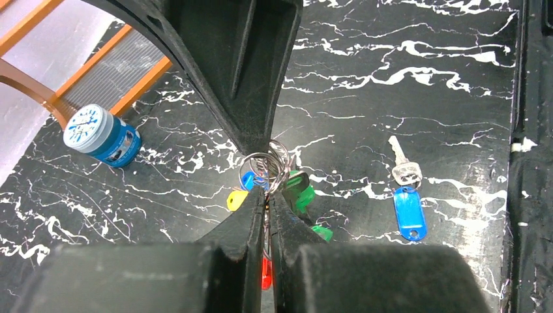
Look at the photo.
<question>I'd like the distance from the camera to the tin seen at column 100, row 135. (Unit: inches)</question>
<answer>13.8</answer>
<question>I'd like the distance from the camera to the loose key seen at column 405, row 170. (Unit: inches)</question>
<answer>10.5</answer>
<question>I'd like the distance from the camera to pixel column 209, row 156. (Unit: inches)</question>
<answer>14.0</answer>
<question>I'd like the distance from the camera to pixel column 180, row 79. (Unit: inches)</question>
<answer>17.4</answer>
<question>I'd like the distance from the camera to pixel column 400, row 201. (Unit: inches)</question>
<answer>10.0</answer>
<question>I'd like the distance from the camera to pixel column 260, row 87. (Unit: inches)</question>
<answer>5.7</answer>
